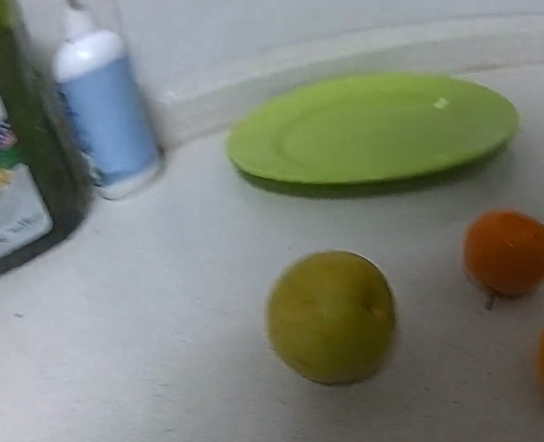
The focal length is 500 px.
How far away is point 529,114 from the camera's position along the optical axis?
380 mm

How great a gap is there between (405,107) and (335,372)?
0.300m

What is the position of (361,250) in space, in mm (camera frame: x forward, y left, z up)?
(256, -47, -15)

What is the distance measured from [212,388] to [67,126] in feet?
0.881

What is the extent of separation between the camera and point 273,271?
25.8 cm

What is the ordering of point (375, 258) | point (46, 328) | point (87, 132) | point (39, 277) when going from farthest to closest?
point (87, 132), point (39, 277), point (46, 328), point (375, 258)

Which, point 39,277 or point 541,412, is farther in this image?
point 39,277

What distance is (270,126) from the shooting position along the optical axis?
0.406 m

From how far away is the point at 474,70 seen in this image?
0.503 m

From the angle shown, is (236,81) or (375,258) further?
(236,81)

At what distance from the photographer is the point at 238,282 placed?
25.9cm

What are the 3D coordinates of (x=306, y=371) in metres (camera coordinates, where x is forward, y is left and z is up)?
(0.171, -0.012, -0.053)

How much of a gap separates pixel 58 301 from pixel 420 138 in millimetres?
271

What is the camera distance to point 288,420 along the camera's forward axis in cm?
17.6

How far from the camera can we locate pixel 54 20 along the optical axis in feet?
1.285

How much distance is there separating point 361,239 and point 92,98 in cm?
22.7

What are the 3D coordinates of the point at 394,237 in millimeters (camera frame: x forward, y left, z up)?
(260, -65, -8)

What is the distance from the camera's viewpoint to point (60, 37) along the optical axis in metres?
0.400

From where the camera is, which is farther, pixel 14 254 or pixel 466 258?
pixel 14 254

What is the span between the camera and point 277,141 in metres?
0.384

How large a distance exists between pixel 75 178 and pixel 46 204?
42mm

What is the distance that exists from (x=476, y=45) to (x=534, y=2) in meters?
0.107

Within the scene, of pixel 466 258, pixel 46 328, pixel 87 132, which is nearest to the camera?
pixel 466 258
